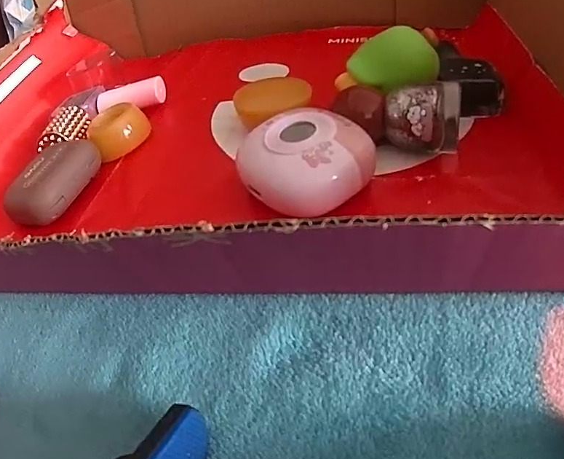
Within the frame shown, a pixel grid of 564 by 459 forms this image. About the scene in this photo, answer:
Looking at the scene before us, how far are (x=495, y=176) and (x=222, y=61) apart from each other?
217mm

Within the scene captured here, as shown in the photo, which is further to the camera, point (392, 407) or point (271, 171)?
point (271, 171)

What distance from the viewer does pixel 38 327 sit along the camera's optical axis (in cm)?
15.5

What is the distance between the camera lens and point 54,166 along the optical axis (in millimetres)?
196

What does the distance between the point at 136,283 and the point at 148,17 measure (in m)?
0.28

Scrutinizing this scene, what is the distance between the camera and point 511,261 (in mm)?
106

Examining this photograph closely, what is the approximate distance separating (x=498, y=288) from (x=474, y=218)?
1.73 inches

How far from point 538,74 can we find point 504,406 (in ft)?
0.52

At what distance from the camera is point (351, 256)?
113 mm

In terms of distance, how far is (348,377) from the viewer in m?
0.12

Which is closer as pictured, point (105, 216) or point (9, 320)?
point (9, 320)

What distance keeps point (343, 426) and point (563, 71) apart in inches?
6.36

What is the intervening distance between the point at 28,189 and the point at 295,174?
0.440 feet

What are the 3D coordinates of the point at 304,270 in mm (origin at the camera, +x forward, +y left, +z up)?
(123, -6, -11)

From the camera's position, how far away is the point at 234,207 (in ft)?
0.58

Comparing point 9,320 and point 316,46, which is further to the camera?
point 316,46

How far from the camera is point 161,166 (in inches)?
8.26

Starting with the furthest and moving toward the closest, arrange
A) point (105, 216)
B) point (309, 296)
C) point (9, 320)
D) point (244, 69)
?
point (244, 69) > point (105, 216) > point (9, 320) > point (309, 296)

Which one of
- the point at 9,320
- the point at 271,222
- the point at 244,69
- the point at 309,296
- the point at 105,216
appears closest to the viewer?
the point at 271,222

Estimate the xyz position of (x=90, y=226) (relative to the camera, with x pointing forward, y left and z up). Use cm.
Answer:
(18.5, 8.5, 0.3)

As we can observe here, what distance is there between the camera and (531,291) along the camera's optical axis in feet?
0.40

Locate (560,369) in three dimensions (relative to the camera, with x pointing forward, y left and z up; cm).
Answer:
(10.2, -7.6, -3.9)

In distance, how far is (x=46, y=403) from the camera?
129mm
